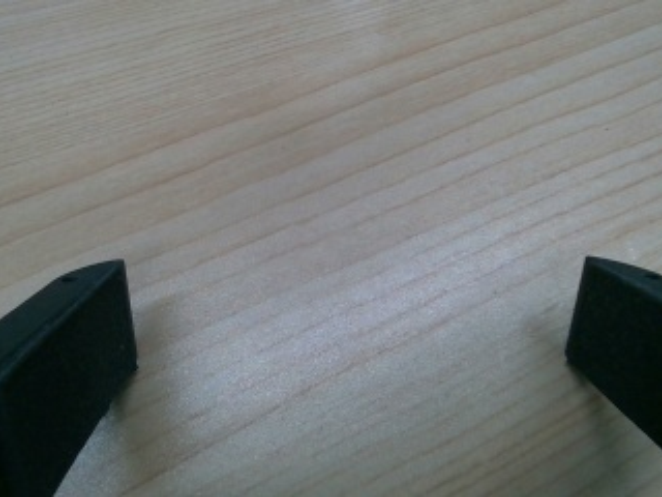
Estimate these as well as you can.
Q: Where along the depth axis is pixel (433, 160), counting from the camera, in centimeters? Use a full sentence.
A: In this image, the depth of pixel (433, 160) is roughly 13.0 cm.
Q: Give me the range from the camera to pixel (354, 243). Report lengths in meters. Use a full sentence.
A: From where the picture was taken, pixel (354, 243) is about 0.117 m away.
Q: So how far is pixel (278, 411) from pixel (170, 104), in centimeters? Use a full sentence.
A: Taking depth into account, pixel (278, 411) and pixel (170, 104) are 9.3 cm apart.
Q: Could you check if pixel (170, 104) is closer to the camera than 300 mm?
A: yes
